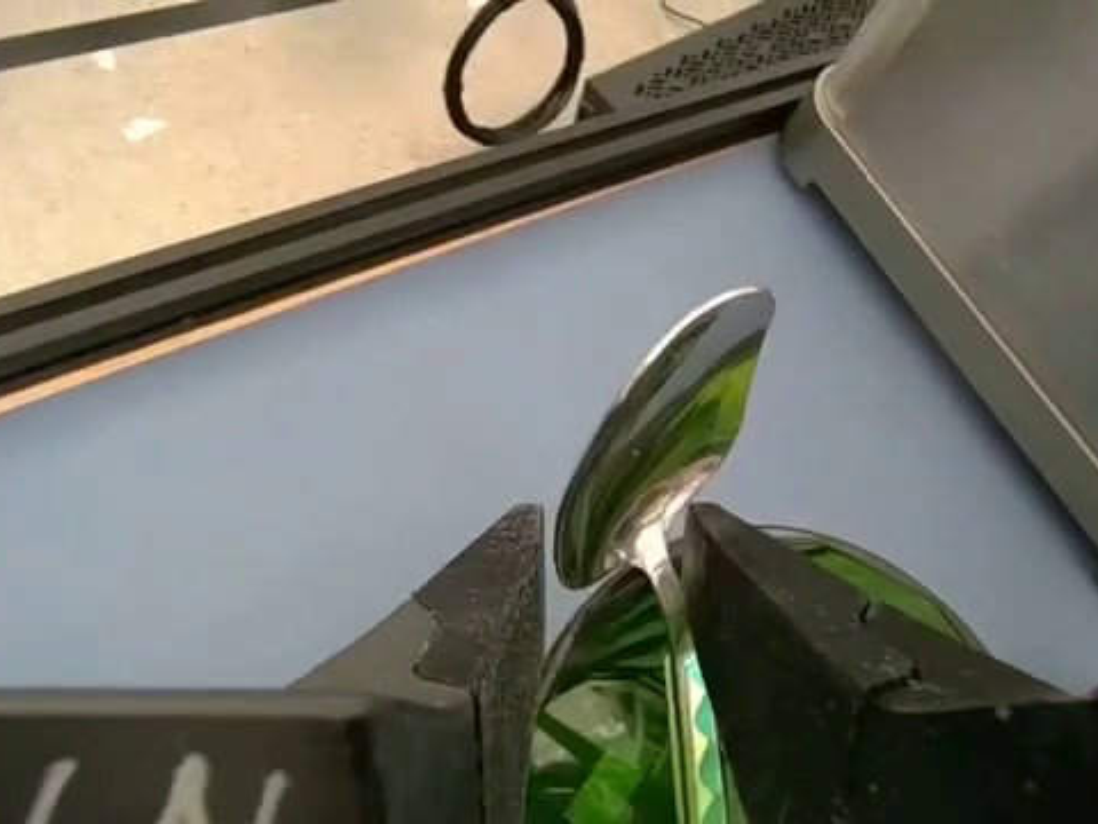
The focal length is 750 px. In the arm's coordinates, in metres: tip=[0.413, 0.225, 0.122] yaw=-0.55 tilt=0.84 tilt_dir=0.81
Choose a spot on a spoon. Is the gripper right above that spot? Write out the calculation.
Spoon: at (671, 436)
Going straight down, the gripper lands at: (598, 562)
Error right in the image: about 0.008 m
Error up in the image: about 0.017 m
Image right, in the arm's axes = (cos(yaw), sin(yaw)) = (cos(-0.55), sin(-0.55)) = (0.853, -0.523)
Image up, in the arm's axes = (-sin(yaw), cos(yaw)) = (0.523, 0.853)
Move = error right * image right + error up * image up = 0.008 * (0.853, -0.523) + 0.017 * (0.523, 0.853) = (0.016, 0.010) m
New position = tip + move = (0.413, 0.225) + (0.016, 0.010) = (0.429, 0.235) m
Length of the move = sqrt(0.016^2 + 0.010^2) = 0.019 m
Lined up (within 0.02 m)? 0.019 < 0.02, so yes
